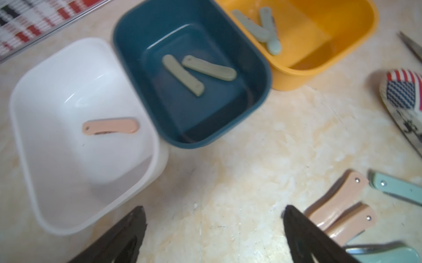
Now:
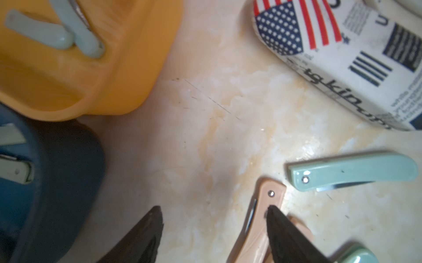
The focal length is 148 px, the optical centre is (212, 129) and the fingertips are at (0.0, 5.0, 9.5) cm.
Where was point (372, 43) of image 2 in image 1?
out of view
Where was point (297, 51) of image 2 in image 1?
[409, 107]
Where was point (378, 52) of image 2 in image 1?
out of view
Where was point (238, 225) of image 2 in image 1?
[323, 191]
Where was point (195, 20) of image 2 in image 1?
[339, 65]
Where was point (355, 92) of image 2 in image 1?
out of view
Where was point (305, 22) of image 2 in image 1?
[420, 96]
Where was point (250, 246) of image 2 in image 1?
[329, 206]
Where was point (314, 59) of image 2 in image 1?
[419, 116]
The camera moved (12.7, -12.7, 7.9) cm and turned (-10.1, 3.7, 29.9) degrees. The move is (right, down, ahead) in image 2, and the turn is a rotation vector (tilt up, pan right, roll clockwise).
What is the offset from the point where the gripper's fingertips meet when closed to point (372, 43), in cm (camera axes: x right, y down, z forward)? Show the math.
Match in image 1: out of view, so can't triangulate
Depth by eye ≈ 10.2 cm
Right of the camera ≈ 11.0 cm
Down from the camera ≈ -5.6 cm
From the fingertips = (right, down, depth) - fingertips = (11.0, -5.6, 10.2) - (0.0, 5.0, 9.5) = (11.0, -10.6, 0.7) cm
Would closing now pinch that exact spot? no
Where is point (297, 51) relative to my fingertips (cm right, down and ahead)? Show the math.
Match in image 1: (409, 107)
Lens distortion: small
With the camera's turn undone = (409, 107) rotated by (10.1, -3.7, -29.9) degrees = (359, -14)
Disparity in y = -14 - 51 = -65 px
Pixels from centre = -14 - 129 = -143 px
Depth = (focal length * move down - pixels from centre * move ahead) / disparity = (148 * (-12.7) - (-143) * 7.9) / (-65) = (-1879.6 - (-1129.7)) / (-65) = -749.9 / (-65) = 11.5 cm
Right of the camera ≈ 6.5 cm
Down from the camera ≈ -5.7 cm
From the fingertips = (right, down, depth) - fingertips = (6.5, -5.7, 11.5) - (0.0, 5.0, 9.5) = (6.5, -10.7, 2.0) cm
Would closing now pinch that exact spot? no
